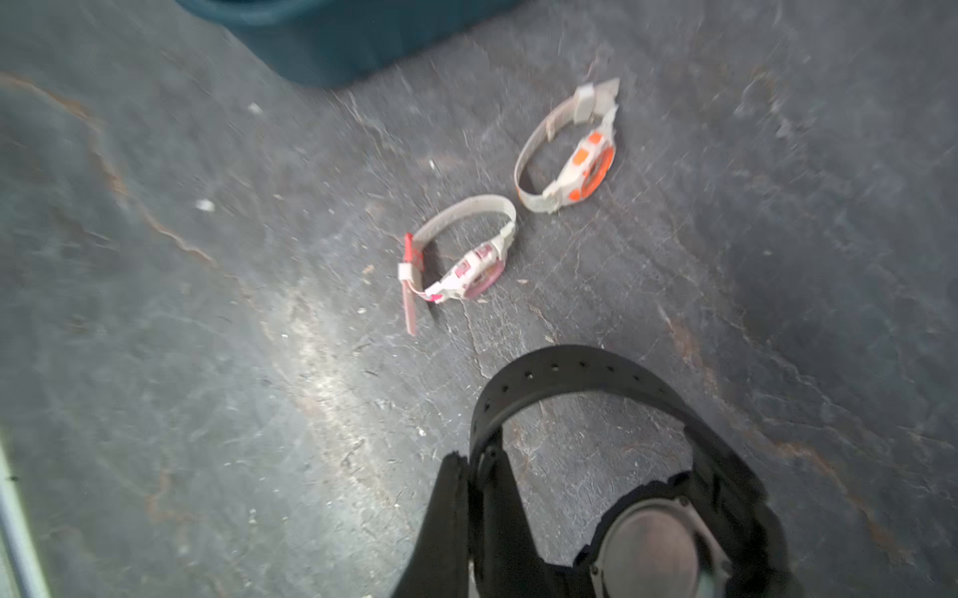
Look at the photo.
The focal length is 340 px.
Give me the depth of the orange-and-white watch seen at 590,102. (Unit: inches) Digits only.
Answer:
6.8
